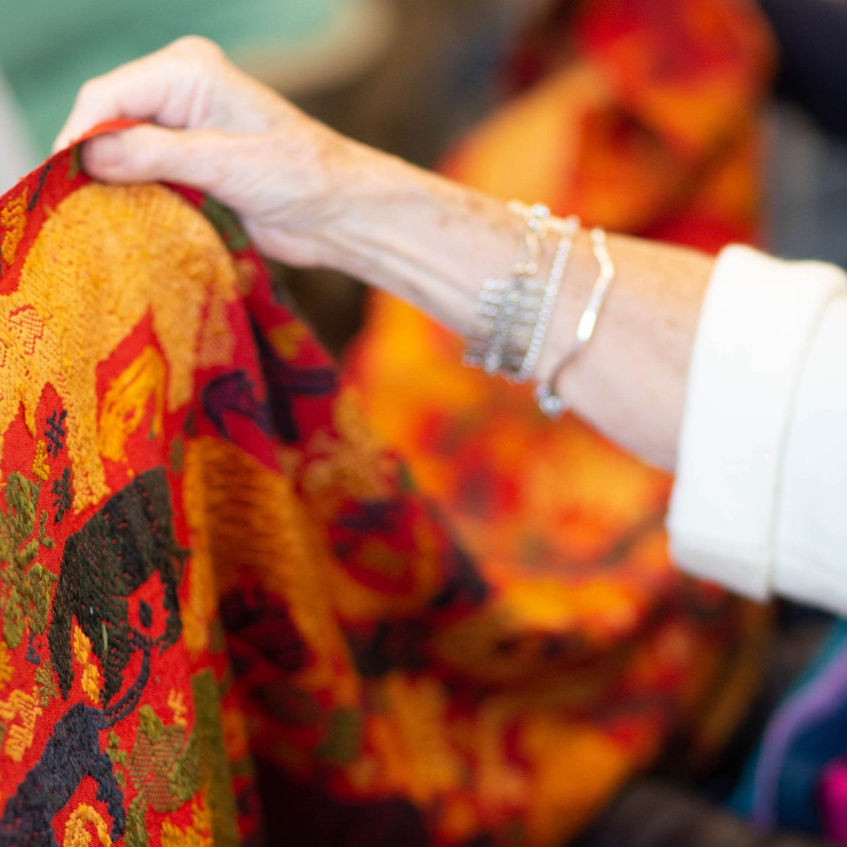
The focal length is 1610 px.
depth from camera for the beaded silver bracelet @ (583, 329)
a. 97 mm
b. 181 mm
c. 336 mm
d. 626 mm
d. 626 mm
depth from camera for the white cuff @ (741, 413)
a. 374 mm
b. 231 mm
c. 604 mm
c. 604 mm
What is the longest measurement of the white cuff @ (741, 413)?
a. 28 mm
b. 74 mm
c. 45 mm
d. 122 mm
d. 122 mm
How long is the beaded silver bracelet @ (583, 329) in actual size?
a. 75 mm
b. 45 mm
a. 75 mm
